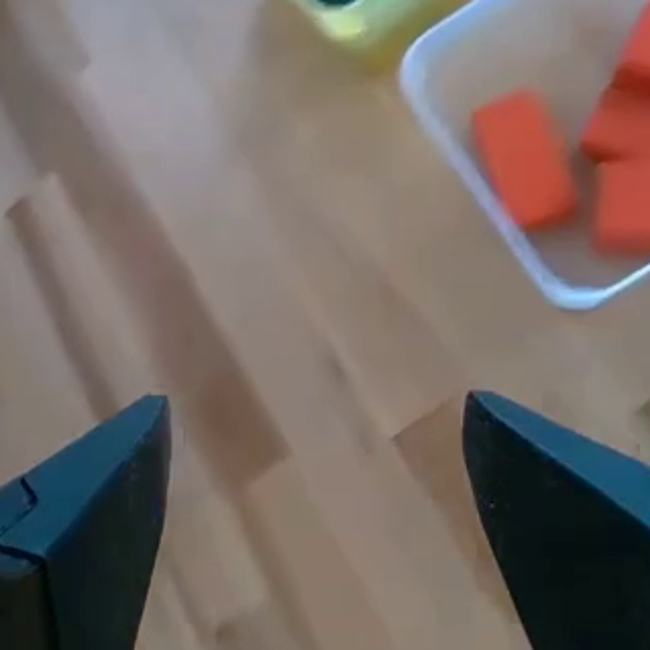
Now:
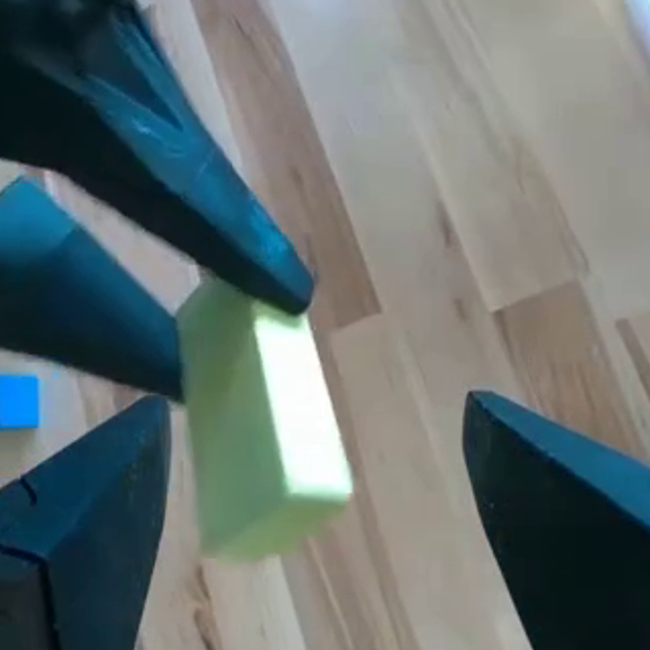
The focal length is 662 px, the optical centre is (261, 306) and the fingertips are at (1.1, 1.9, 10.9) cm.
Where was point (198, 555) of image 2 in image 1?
out of view
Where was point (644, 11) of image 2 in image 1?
[455, 159]
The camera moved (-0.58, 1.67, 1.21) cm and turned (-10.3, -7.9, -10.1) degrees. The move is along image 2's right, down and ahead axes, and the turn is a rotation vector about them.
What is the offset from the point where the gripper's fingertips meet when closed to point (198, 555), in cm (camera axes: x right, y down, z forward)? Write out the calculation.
Same point in image 1: out of view, so can't triangulate
Estimated depth: about 34.3 cm
Right of the camera = (x - centre x) * depth / focal length = (198 - 261) * 34.3 / 662 = -3.3 cm
Down from the camera = (y - centre y) * depth / focal length = (555 - 306) * 34.3 / 662 = 12.9 cm
From the fingertips = (right, down, depth) - fingertips = (-3.3, 12.9, 34.3) - (1.1, 1.9, 10.9) = (-4.4, 11.0, 23.4) cm
Between the fingers? no
